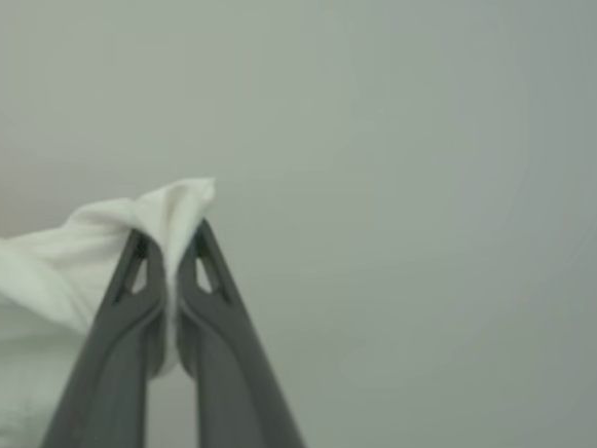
Quick one: depth of pixel (x=508, y=165)?
Answer:
approx. 0.305 m
Can you tell me whether pixel (x=312, y=47) or pixel (x=398, y=363) is closer to the camera?
Answer:
pixel (x=312, y=47)
Can you tell if pixel (x=536, y=105) is more than 0.69 m away from the camera? True or false?
Answer:
false
Which of the two, pixel (x=416, y=173) or pixel (x=523, y=387), is further from the camera?
Answer:
pixel (x=523, y=387)
How much distance separates the camera from pixel (x=323, y=444)?
Answer:
approx. 0.364 m
